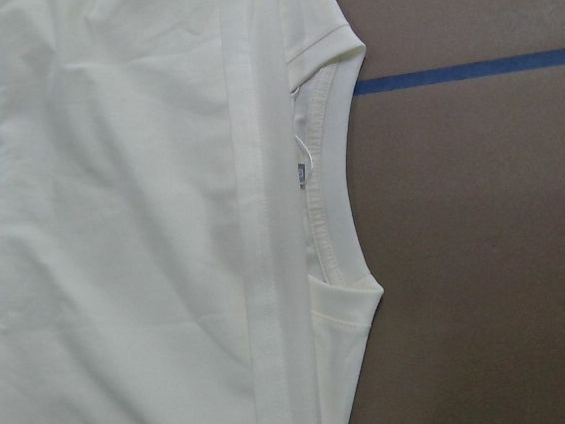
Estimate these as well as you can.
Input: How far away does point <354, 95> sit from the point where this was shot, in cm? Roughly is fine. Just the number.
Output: 31
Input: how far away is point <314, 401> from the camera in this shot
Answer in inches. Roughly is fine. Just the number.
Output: 11
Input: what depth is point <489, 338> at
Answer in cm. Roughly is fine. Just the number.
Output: 26
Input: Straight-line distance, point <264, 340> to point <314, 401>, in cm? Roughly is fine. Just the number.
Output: 5
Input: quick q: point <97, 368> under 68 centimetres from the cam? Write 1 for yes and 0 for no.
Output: 1
